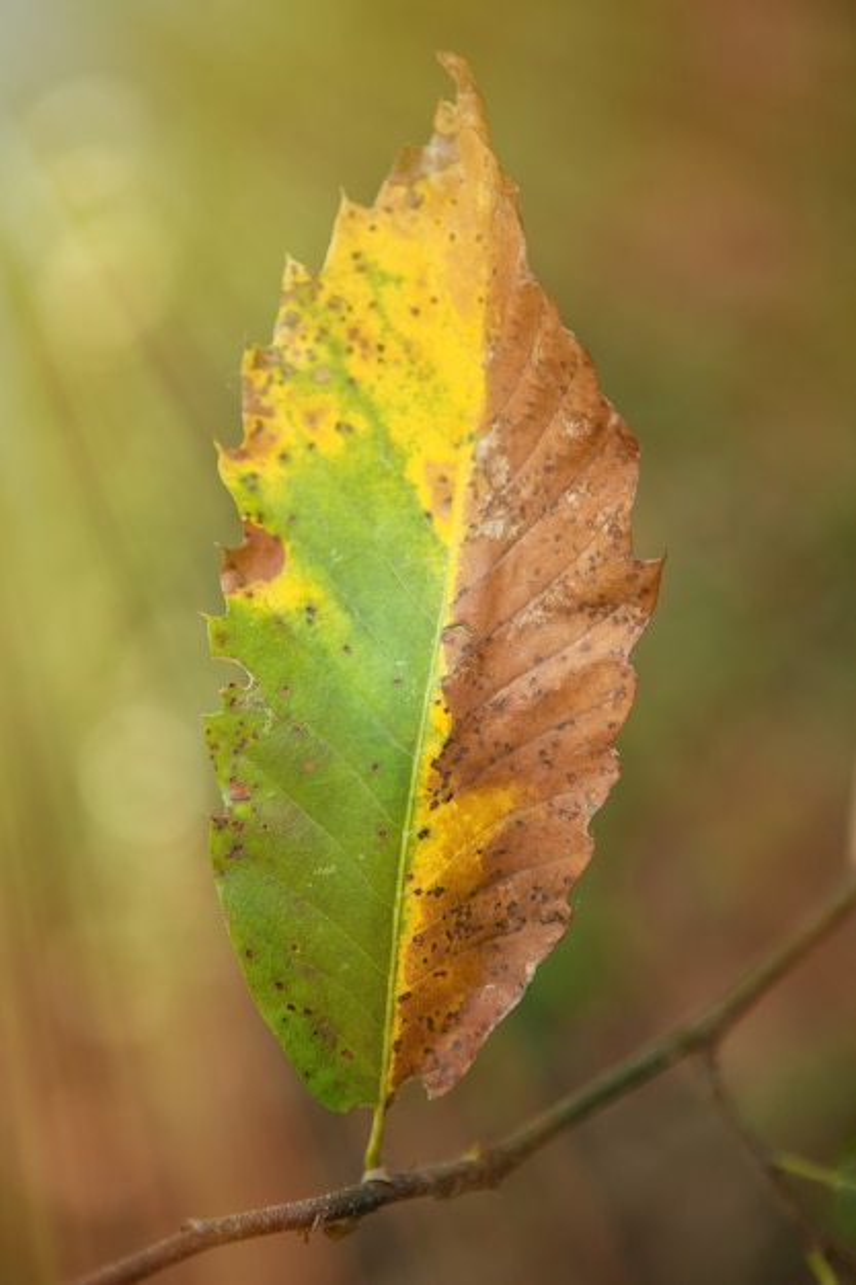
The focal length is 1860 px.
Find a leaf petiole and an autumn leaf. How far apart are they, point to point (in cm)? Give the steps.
Leaf petiole: pixel (374, 1144), depth ≈ 20.9 cm
Autumn leaf: pixel (421, 631), depth ≈ 20.5 cm
Offset in the image plane ≈ 5.8 cm
Depth offset = 20.9 − 20.5 = 0.4 cm
Straight-line distance = √(offset in the image plane² + depth offset²) = √(5.8² + 0.4²) = 5.8 cm
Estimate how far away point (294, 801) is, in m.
0.207
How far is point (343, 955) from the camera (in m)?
0.211
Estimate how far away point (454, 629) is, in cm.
20.3
